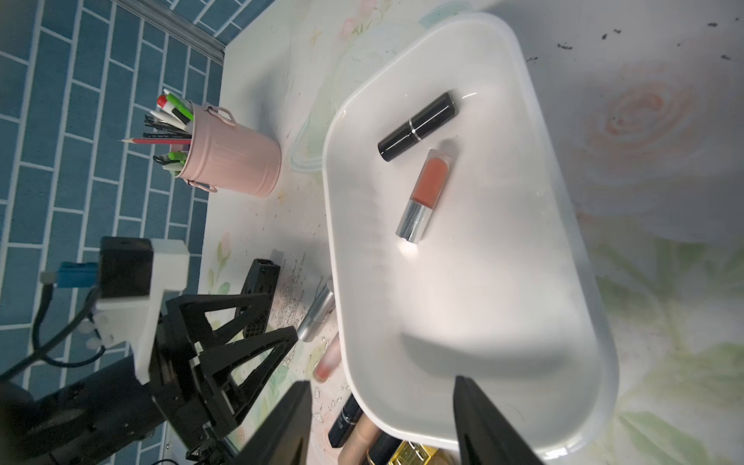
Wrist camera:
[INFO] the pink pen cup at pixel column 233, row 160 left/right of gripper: left
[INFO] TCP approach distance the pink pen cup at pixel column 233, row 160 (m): 0.300
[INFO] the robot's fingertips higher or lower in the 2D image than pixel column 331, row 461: higher
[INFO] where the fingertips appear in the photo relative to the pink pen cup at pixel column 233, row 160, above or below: below
